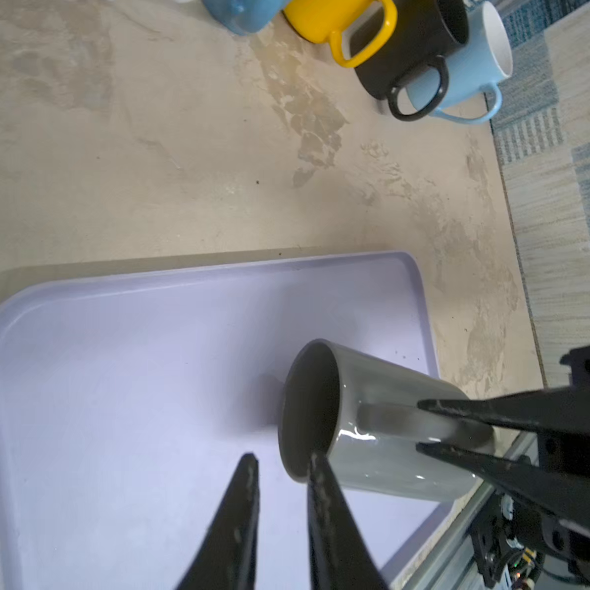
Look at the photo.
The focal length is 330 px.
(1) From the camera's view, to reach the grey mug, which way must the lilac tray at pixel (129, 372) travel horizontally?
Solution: Right
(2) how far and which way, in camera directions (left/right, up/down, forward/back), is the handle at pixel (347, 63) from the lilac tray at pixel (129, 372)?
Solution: 5.8 in right, 9.6 in up and 4.9 in forward
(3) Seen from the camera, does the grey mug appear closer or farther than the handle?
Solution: Closer
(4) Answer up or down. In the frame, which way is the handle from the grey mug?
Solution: Up
